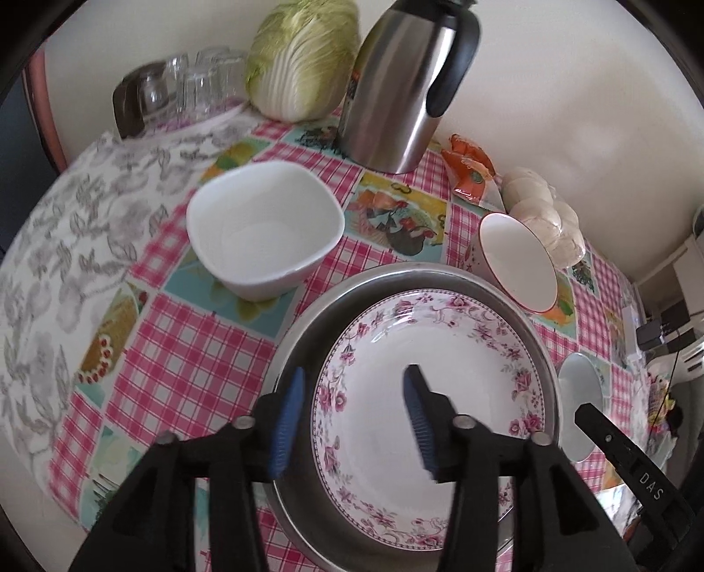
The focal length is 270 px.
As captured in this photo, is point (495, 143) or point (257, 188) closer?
point (257, 188)

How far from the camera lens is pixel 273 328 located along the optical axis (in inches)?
8.27

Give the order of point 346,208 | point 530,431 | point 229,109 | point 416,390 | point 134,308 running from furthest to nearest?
point 229,109, point 346,208, point 134,308, point 530,431, point 416,390

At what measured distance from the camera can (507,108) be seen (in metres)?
0.327

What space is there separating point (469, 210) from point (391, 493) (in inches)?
13.36

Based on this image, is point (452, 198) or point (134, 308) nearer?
point (134, 308)

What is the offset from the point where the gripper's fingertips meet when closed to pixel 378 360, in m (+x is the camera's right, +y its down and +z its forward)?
(0.019, 0.005, 0.053)

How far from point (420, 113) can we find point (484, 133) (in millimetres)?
242

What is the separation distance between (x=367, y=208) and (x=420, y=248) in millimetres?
72

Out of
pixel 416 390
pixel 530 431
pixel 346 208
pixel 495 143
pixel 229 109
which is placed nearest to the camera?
pixel 416 390

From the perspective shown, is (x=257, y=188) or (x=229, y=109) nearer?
(x=257, y=188)

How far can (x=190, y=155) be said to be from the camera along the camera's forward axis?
27.3 centimetres

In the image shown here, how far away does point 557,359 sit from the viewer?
265mm

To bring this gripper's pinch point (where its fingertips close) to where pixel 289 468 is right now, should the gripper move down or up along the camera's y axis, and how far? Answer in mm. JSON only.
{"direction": "down", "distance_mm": 51}

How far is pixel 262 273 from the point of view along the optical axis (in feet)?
0.736

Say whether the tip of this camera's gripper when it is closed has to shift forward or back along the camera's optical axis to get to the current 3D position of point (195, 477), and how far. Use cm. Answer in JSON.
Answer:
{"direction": "back", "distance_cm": 6.9}

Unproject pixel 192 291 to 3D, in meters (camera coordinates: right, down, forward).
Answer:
(-0.138, -0.010, 0.205)

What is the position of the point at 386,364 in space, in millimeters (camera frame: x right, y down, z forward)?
(25, 44, 186)

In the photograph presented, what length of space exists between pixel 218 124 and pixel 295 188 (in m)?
0.251

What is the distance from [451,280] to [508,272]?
14.1cm

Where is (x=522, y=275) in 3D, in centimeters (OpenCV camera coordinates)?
(19.8, -3.2, 26.5)

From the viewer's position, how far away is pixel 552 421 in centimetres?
16.5

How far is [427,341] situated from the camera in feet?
0.650

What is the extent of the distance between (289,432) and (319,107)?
0.388 meters

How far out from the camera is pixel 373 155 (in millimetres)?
306

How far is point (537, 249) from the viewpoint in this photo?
0.250 metres

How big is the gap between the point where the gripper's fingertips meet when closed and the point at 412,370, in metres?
0.036
